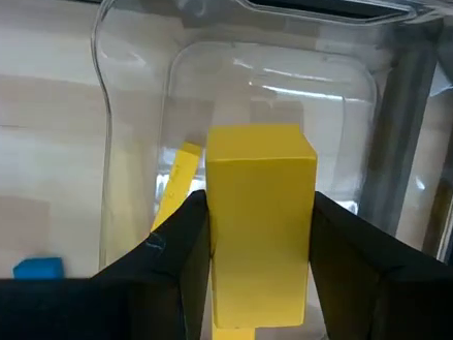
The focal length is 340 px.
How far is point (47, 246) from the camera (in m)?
0.252
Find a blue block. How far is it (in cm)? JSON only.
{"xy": [37, 268], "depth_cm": 24.2}
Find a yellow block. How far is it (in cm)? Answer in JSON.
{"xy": [259, 155], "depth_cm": 9.3}
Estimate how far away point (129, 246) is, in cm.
25.4
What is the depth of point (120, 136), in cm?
23.8
